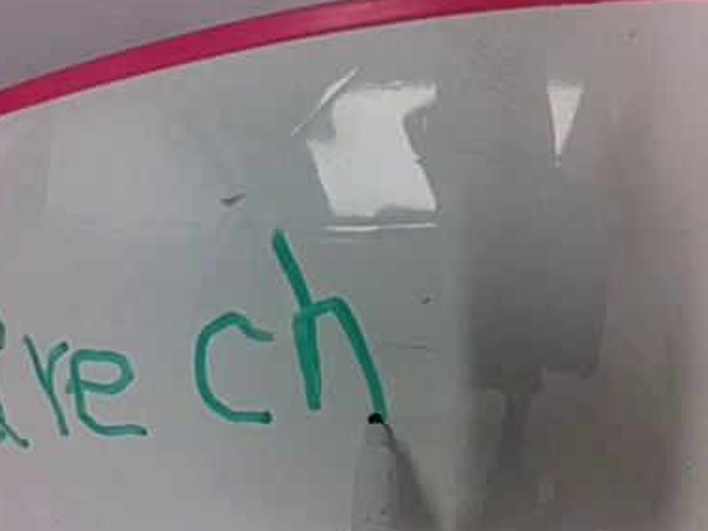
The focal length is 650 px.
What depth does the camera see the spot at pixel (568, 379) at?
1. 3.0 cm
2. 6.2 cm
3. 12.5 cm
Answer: 3
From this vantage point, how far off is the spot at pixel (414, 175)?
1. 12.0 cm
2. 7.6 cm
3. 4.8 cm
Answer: 1
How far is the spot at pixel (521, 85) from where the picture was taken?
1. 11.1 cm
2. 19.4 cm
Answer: 1
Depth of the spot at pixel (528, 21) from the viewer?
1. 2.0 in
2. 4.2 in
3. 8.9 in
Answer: 2
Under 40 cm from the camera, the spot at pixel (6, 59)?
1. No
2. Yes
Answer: 1
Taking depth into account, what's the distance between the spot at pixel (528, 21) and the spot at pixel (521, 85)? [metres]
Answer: 0.012 m.
